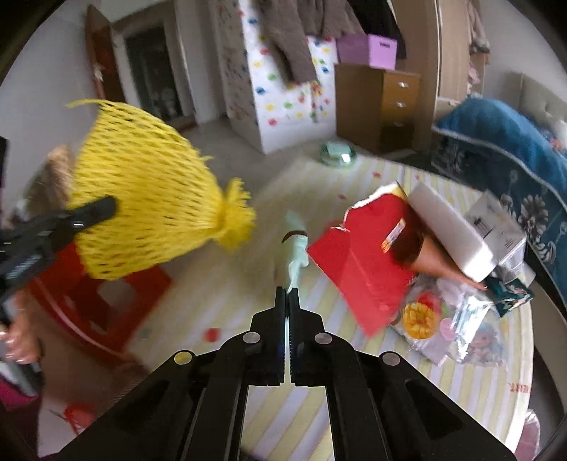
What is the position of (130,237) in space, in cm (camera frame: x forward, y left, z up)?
(13.7, 11.9, 0.3)

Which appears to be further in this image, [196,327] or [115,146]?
[196,327]

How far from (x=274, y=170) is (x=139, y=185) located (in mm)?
1135

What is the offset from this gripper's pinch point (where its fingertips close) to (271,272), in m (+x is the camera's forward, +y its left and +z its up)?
(0.090, 0.016, 0.005)

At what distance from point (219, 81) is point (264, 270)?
9.309ft

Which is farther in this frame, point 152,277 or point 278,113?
point 278,113

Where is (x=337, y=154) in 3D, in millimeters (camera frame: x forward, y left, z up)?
(348, -87, 149)

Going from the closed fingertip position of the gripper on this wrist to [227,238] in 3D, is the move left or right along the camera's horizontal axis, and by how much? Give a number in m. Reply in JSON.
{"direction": "left", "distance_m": 0.049}

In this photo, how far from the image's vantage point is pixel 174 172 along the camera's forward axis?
141mm

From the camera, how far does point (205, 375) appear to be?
63 mm

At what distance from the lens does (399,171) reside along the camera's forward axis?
1.106ft

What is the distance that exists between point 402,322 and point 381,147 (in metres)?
1.34

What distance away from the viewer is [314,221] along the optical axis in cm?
26.5

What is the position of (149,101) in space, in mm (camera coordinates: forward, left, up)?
(2891, 2583, 2632)

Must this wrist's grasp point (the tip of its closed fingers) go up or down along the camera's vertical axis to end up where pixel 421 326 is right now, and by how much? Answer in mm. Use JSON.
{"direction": "down", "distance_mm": 33}

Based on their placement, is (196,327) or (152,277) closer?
(196,327)

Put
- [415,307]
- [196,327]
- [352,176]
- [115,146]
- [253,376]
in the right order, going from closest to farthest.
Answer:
[253,376] → [115,146] → [415,307] → [196,327] → [352,176]

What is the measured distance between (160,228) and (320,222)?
0.18m

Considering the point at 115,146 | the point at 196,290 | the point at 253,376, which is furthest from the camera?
the point at 196,290

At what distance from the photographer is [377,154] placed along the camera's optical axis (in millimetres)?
1242

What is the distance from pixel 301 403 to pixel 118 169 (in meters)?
0.22

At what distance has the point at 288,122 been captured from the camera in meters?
1.28

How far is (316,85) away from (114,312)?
1.68m

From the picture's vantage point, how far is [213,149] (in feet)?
5.22

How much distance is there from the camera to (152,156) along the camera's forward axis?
5.20 inches

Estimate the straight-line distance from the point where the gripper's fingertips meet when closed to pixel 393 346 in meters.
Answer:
0.10

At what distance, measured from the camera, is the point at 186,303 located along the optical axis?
0.20 meters
